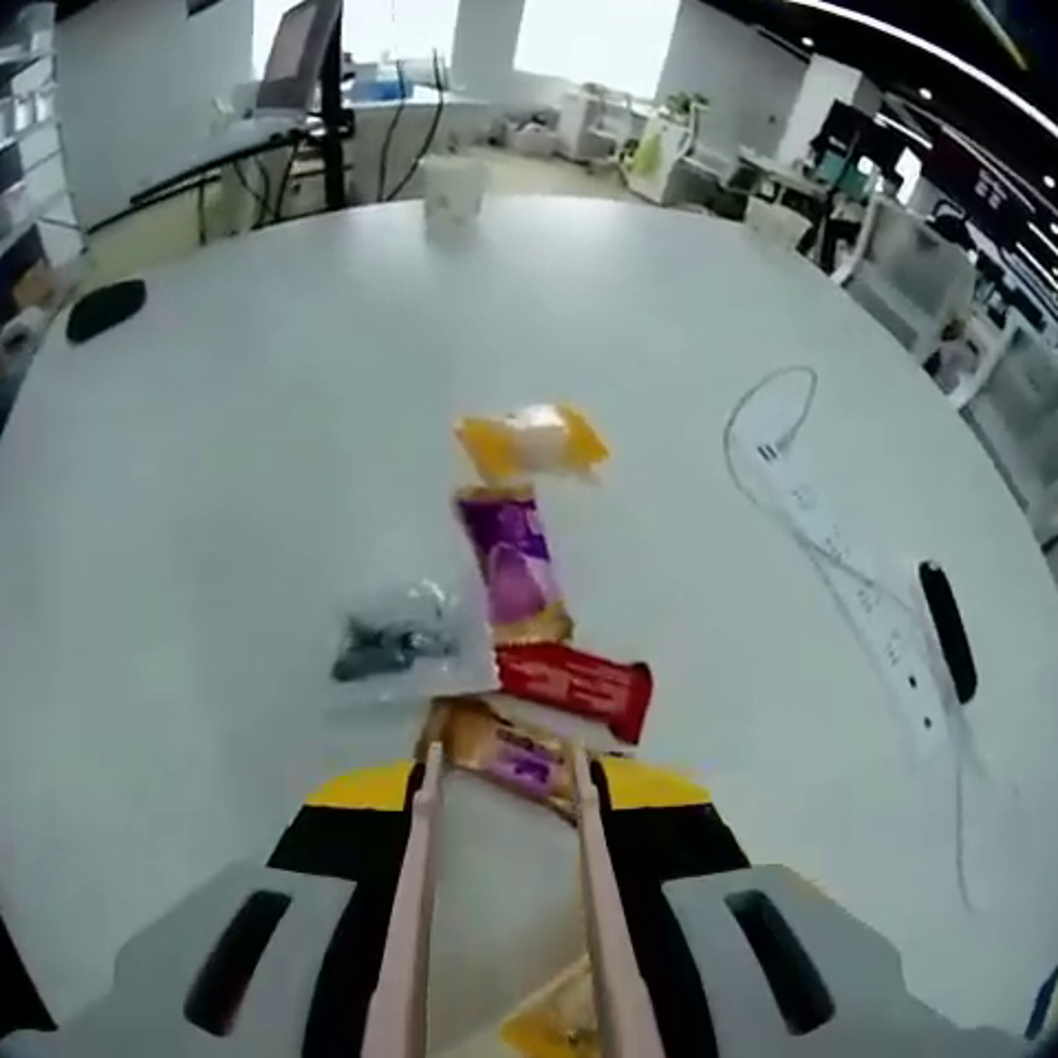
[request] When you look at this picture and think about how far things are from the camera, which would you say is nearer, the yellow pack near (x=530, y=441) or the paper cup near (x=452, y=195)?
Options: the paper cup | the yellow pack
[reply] the yellow pack
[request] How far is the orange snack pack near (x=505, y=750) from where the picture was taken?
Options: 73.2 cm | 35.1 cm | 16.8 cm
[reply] 16.8 cm
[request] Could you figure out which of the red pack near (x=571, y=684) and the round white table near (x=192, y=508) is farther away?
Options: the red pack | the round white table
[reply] the round white table
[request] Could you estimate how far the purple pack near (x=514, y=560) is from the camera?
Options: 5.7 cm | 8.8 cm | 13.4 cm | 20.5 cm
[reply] 20.5 cm
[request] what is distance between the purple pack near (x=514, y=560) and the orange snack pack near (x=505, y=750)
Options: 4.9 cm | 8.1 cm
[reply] 8.1 cm
